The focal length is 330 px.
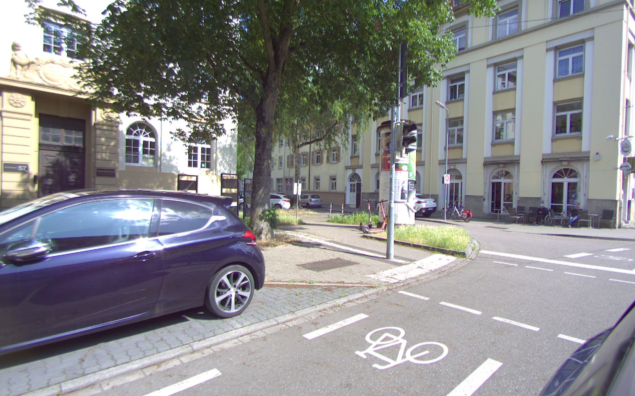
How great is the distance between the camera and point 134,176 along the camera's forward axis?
17222 mm

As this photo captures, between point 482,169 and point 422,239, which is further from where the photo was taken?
point 482,169

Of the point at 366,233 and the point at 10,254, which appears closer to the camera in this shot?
the point at 10,254

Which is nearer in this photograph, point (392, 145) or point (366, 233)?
point (392, 145)

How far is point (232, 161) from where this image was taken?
2116 cm

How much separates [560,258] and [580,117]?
20.1 m

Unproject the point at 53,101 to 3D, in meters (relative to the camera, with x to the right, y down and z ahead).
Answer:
(-12.23, -4.32, 15.13)

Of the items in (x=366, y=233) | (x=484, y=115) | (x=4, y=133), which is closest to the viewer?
(x=366, y=233)

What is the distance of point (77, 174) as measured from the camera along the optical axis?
16.1 meters

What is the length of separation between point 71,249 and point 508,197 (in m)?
27.5

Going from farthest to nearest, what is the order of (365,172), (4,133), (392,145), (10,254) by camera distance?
(365,172), (4,133), (392,145), (10,254)

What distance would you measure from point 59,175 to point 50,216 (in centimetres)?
1610

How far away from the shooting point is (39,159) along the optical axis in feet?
49.3

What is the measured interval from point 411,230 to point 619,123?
16.2 metres

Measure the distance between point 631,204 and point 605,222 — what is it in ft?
11.0

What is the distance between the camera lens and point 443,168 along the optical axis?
26.4 metres

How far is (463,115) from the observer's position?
83.0ft

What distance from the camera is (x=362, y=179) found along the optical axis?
33203 mm

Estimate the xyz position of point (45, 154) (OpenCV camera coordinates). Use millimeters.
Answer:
(-12602, -1946, 15162)

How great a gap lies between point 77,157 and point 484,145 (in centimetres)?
2502

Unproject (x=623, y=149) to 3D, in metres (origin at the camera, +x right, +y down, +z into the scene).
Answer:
(16.64, -2.56, 18.22)

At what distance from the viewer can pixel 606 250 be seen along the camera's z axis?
1012 cm

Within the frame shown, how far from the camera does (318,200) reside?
117 feet
